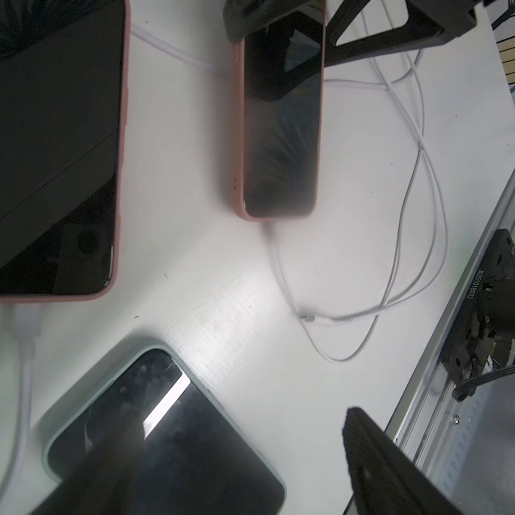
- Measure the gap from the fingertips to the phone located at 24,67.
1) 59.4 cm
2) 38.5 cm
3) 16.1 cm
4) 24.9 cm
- 3
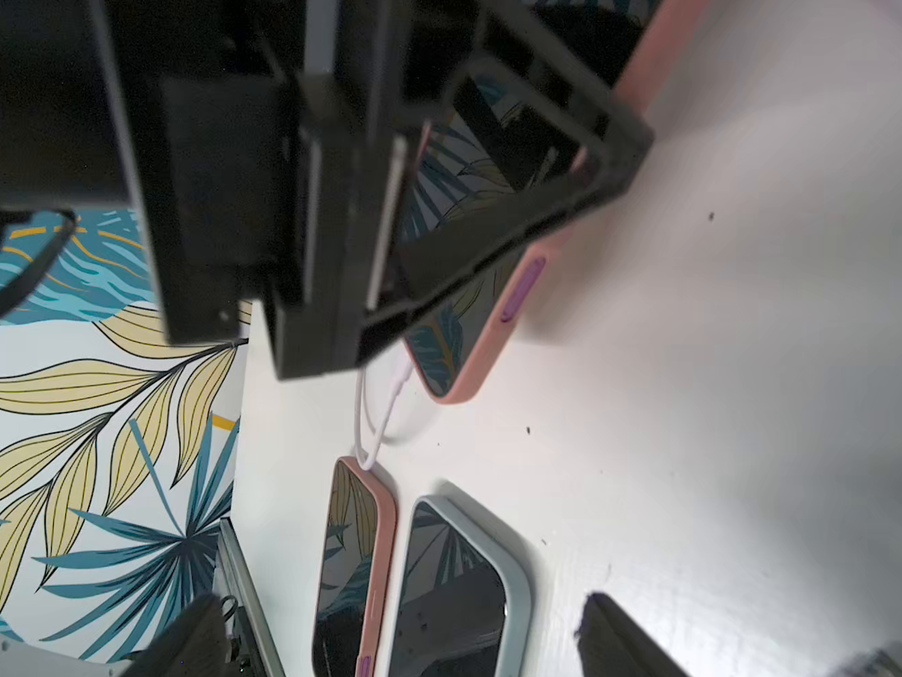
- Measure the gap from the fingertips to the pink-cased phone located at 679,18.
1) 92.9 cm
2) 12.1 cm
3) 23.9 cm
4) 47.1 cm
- 2
